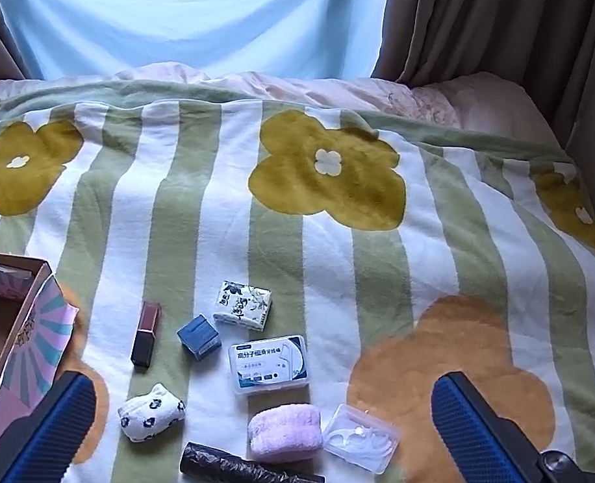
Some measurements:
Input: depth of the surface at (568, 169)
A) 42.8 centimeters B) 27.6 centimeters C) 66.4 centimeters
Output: C)
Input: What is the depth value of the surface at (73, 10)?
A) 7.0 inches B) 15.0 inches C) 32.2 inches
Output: C)
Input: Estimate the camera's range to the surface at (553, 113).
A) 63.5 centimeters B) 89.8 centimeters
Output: B)
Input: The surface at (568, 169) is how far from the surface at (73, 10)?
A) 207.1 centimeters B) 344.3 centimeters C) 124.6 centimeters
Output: C)
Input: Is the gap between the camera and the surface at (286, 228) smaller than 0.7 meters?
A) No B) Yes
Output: B)
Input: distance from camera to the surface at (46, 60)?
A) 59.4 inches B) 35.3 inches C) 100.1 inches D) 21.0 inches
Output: B)
